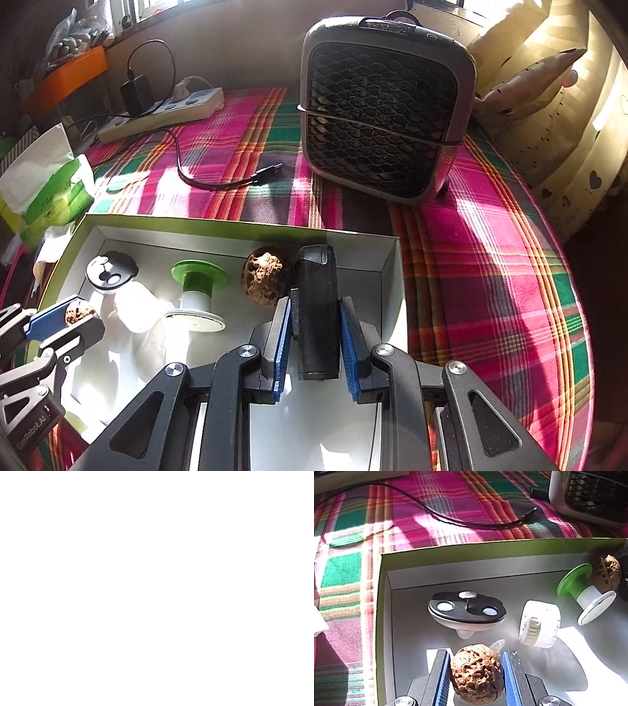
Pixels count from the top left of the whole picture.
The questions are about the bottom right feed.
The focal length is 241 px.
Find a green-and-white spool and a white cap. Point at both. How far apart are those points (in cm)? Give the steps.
Green-and-white spool: pixel (585, 590), depth ~ 15.0 cm
White cap: pixel (539, 624), depth ~ 12.9 cm
Difference across the image ~ 4.3 cm
Depth difference = 15.0 - 12.9 = 2.1 cm
Straight-line distance = sqrt(difference across the image**2 + depth difference**2) = sqrt(4.3**2 + 2.1**2) = 4.8 cm
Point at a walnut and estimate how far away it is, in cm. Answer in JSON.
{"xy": [476, 675], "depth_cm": 10.8}
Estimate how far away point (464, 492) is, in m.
0.27
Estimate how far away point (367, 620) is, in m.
0.15
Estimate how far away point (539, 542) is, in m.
0.16
